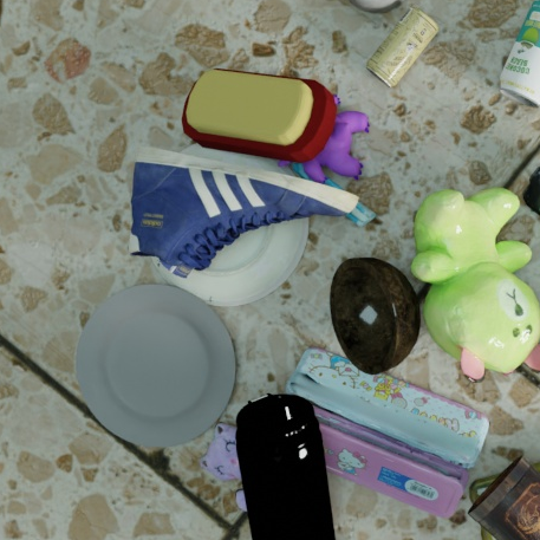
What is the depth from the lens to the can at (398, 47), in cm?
113.3
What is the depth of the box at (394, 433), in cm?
115.4
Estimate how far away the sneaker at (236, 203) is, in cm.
109.2
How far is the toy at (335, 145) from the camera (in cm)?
113.4
